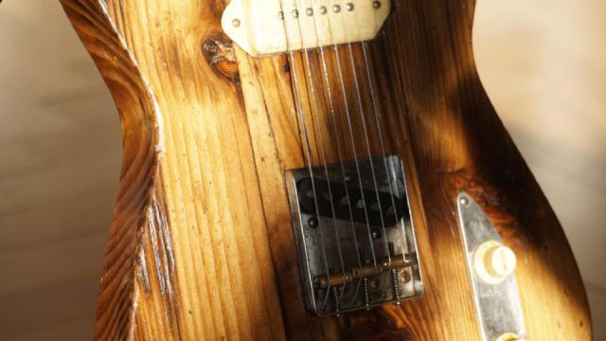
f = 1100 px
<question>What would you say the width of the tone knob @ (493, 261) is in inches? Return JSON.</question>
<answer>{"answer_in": 1.0}</answer>
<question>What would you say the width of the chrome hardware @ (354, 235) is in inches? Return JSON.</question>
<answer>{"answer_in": 3.2}</answer>
